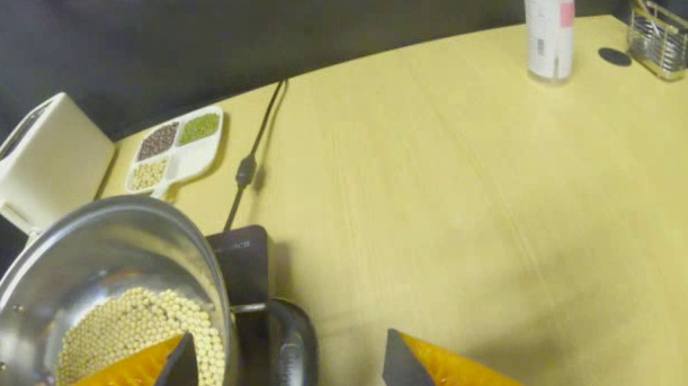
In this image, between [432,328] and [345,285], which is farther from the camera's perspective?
[345,285]

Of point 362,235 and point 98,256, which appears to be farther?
point 362,235

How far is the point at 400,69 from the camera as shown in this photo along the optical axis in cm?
49.8

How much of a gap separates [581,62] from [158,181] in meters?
0.62

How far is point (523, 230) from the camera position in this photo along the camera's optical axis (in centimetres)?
29.1

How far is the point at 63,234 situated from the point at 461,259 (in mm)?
342

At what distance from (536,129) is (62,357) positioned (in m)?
0.55

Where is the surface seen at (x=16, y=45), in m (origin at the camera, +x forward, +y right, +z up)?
(0.346, -0.504, 0.274)

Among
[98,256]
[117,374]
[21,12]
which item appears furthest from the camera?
[21,12]

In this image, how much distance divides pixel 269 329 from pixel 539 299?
207 mm

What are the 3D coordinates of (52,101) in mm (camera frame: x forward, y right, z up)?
(424, -461, 172)

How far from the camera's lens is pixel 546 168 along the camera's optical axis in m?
0.32

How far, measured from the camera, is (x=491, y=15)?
49.3 cm

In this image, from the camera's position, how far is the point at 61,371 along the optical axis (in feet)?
0.68

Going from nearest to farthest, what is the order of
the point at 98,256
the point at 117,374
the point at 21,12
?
the point at 117,374 < the point at 98,256 < the point at 21,12

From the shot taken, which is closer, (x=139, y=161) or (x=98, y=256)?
(x=98, y=256)

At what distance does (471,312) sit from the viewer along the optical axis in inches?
10.08

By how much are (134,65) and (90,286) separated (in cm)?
39.6

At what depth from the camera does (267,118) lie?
1.545 feet

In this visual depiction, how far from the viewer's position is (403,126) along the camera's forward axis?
0.41 metres

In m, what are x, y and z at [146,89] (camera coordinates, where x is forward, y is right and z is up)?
(0.505, -0.316, 0.196)

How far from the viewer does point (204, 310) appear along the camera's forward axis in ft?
0.76

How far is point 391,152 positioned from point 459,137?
0.08 m
